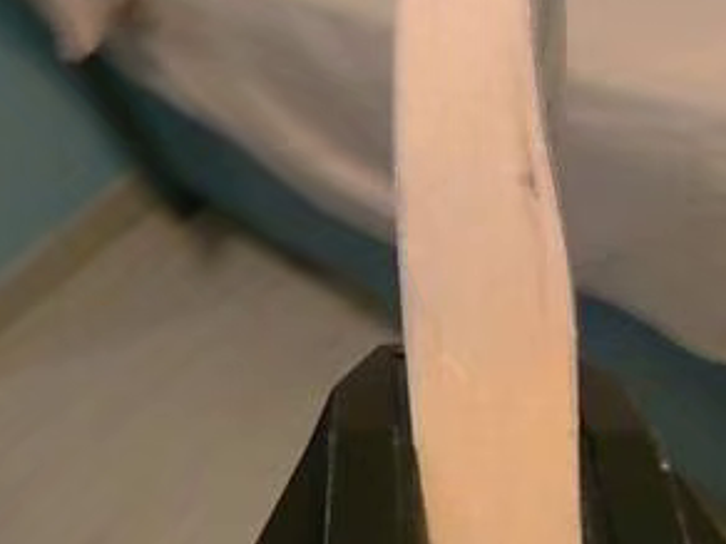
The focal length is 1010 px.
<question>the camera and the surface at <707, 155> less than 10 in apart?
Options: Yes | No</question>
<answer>No</answer>
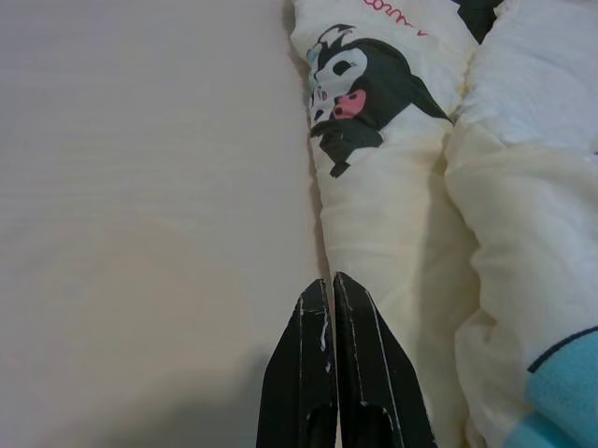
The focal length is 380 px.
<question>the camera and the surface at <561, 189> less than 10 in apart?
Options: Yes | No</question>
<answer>Yes</answer>
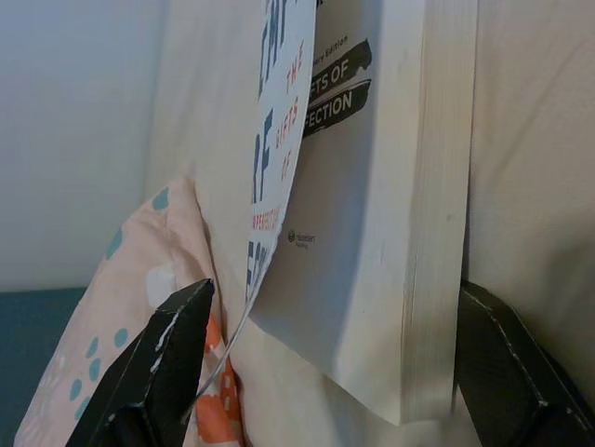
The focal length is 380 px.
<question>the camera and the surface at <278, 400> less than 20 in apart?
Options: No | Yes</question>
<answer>Yes</answer>
